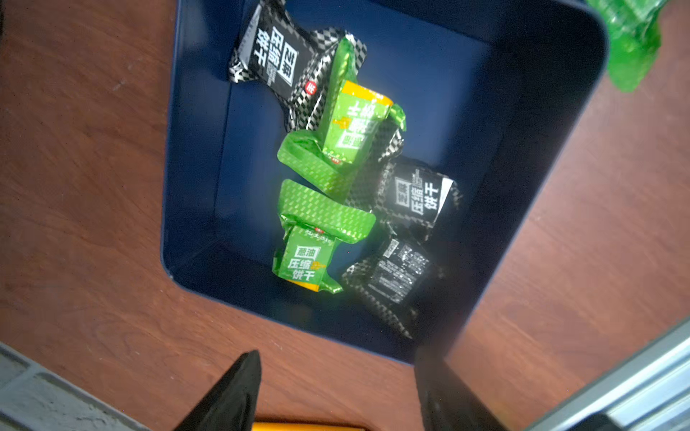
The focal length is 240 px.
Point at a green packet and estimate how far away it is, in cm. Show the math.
Position in the image: (320, 223)
Edge pixels: (295, 283), (330, 199)
Span in the image = sqrt((330 - 295)^2 + (283 - 199)^2) = 91 px
Physical span: about 6.6 cm
Depth = focal length * physical span / span in the image = 240 * 6.6 / 91 = 17.4 cm
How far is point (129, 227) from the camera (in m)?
0.221
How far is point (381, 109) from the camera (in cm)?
14.8
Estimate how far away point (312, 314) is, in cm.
17.0
